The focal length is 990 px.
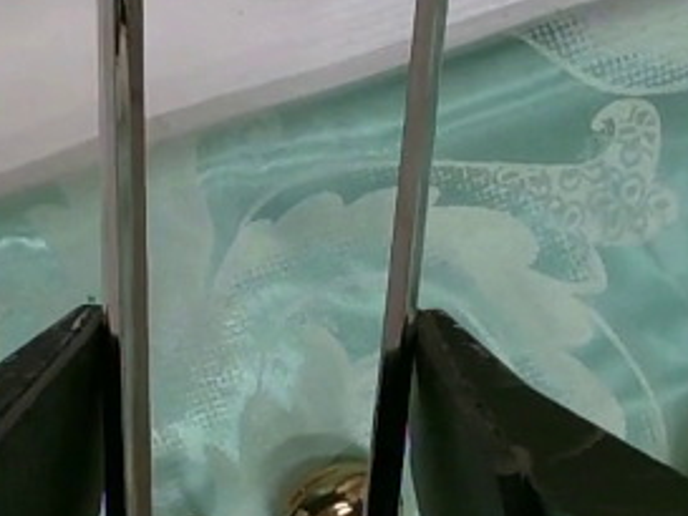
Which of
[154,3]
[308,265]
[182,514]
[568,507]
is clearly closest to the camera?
[568,507]

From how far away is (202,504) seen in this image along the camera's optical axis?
31.1cm

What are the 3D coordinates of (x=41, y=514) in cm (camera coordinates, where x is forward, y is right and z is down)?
(10.8, -3.3, 2.8)

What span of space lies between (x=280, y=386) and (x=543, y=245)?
0.089 meters

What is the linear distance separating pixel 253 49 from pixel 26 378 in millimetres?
178

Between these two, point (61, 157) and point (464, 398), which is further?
point (61, 157)

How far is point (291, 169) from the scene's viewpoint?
276 mm

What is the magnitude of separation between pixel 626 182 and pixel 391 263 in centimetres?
7.3

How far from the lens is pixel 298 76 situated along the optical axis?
277 millimetres

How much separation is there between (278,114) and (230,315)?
6.2 centimetres

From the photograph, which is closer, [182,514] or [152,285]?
[152,285]

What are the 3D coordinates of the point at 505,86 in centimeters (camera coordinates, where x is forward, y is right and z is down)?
(27.6, 4.5, -4.8)

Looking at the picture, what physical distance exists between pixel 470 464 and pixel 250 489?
22.6cm

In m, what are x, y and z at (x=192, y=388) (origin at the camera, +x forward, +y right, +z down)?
(0.298, -0.046, 0.039)

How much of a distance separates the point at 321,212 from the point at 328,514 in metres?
0.093

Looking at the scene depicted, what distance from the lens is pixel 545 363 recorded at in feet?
1.015

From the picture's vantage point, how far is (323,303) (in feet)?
0.964

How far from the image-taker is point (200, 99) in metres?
0.276

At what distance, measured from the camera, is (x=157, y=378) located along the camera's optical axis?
0.968 feet

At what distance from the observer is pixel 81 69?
0.884 ft

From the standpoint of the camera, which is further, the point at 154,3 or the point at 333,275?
the point at 333,275

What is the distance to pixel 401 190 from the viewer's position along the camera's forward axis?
279 millimetres

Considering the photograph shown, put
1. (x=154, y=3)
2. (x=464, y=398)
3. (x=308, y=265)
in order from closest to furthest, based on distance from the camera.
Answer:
(x=464, y=398) < (x=154, y=3) < (x=308, y=265)
